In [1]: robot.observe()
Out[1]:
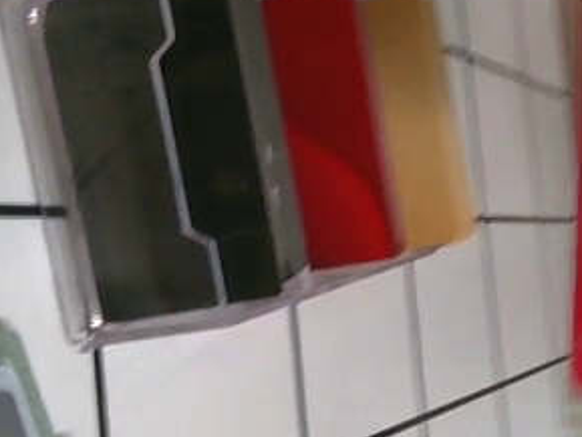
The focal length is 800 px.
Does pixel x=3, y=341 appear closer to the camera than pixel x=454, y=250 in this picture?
yes

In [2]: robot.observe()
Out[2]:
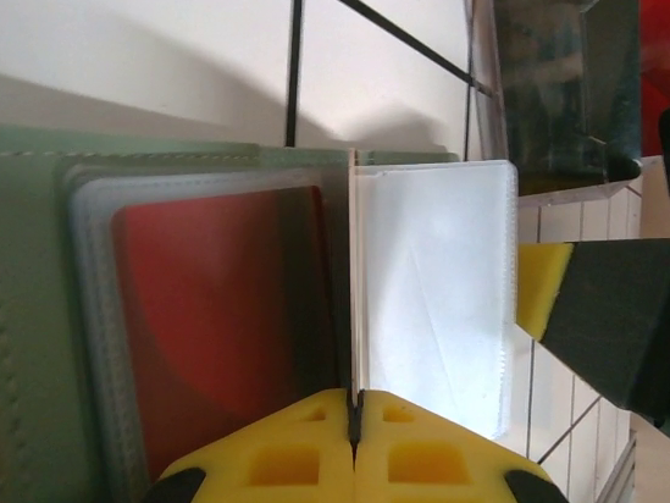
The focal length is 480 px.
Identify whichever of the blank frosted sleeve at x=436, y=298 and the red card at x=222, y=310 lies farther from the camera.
the blank frosted sleeve

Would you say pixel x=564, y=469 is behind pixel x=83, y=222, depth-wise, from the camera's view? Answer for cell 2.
yes

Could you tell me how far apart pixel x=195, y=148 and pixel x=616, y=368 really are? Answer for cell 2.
about 0.15 m

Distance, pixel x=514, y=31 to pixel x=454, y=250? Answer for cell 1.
about 0.20 m

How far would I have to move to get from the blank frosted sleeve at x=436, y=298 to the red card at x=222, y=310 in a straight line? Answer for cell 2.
about 0.07 m

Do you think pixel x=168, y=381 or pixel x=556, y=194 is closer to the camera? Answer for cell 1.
pixel x=168, y=381

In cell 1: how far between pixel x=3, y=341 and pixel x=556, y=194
about 0.47 m

